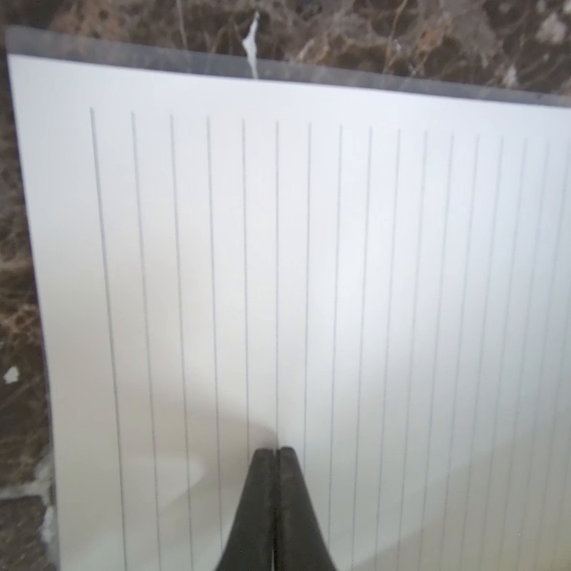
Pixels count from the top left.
The remaining forward travel before the fingers are even with the white notebook is 26 mm.
Lining my fingers up with the white notebook takes a sideways move of 46 mm right.
